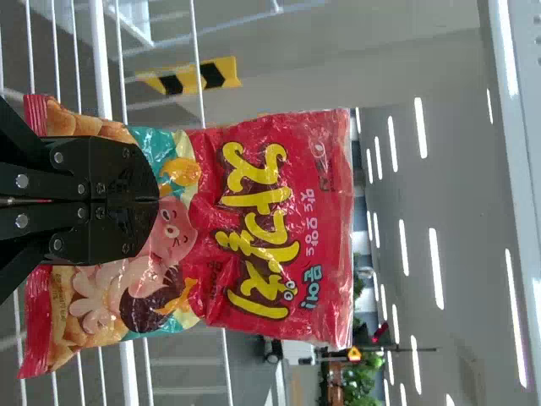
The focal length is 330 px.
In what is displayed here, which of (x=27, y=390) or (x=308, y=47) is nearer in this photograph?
(x=27, y=390)

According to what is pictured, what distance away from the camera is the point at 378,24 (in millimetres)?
1247

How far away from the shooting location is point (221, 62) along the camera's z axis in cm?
136.9

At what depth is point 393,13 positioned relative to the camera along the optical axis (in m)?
1.237

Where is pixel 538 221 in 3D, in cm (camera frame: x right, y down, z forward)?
(20.6, 1.7, 25.2)

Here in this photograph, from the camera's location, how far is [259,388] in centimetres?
423.6

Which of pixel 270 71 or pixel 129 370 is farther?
pixel 270 71

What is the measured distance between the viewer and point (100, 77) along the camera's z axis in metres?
0.310

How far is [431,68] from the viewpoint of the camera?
1.484 metres

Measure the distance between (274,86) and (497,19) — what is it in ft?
4.396

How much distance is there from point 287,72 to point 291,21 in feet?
0.626

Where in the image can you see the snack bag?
(263, 229)

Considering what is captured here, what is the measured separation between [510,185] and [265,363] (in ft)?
16.267

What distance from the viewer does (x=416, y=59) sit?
4.540 feet

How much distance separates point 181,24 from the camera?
1409 millimetres

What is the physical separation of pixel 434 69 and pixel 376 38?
1.394ft

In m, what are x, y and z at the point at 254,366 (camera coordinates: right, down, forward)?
(-0.199, 2.094, 4.142)
